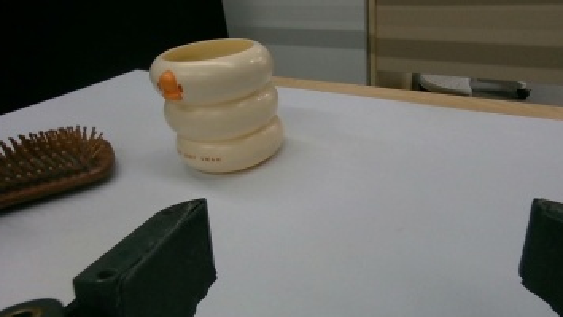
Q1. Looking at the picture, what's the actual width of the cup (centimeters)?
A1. Approximately 9.6cm

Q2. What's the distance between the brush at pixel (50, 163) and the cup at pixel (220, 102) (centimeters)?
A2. Approximately 16.6cm

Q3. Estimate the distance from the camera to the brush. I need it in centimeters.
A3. Approximately 30.1cm

